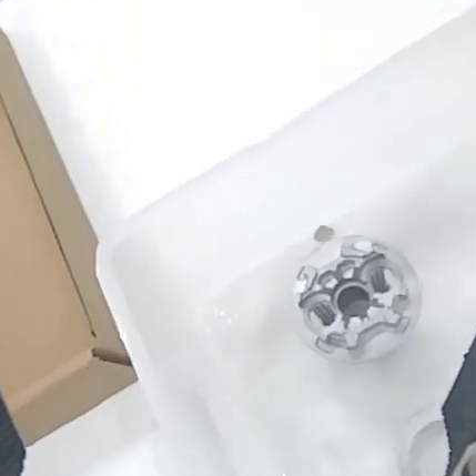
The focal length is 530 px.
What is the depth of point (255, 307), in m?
0.302
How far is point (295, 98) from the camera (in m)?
0.318
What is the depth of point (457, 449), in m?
0.103
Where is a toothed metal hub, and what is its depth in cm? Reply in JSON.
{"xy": [358, 296], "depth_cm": 23.3}
